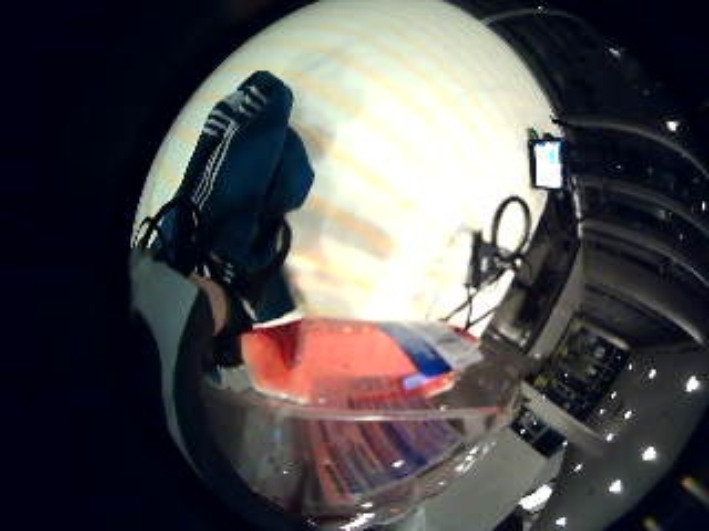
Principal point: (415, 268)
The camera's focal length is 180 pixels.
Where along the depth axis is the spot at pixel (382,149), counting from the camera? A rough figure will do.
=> About 8 inches
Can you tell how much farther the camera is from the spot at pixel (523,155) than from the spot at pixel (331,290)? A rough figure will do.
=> About 4 inches
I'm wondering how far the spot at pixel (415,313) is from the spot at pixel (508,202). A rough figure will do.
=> About 11 inches
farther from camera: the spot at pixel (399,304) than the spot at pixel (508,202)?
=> Nope
